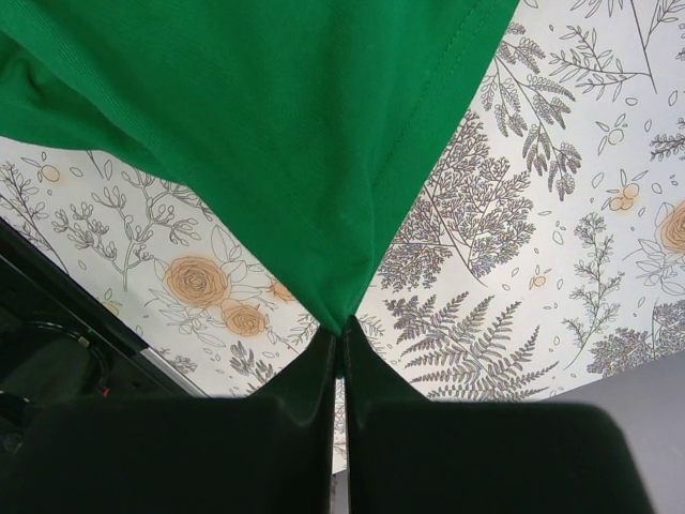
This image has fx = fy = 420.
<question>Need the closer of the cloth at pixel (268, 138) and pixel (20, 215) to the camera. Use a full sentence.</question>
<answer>In this photo, of the cloth at pixel (268, 138) and pixel (20, 215), the one closer to the camera is the cloth at pixel (268, 138).</answer>
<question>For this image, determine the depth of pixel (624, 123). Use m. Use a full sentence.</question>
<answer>Pixel (624, 123) lies at roughly 0.214 m from the camera.</answer>
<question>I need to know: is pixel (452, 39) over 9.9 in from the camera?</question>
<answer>no</answer>
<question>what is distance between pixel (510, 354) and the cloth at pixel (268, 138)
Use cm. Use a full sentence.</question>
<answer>Measured point to point, pixel (510, 354) and the cloth at pixel (268, 138) are 23.0 cm apart.</answer>
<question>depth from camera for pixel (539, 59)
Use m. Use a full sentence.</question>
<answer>The z-distance from the camera to pixel (539, 59) is 0.196 m.</answer>
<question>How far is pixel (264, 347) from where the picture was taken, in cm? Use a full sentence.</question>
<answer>Pixel (264, 347) appears at a camera distance of 29.6 cm.</answer>
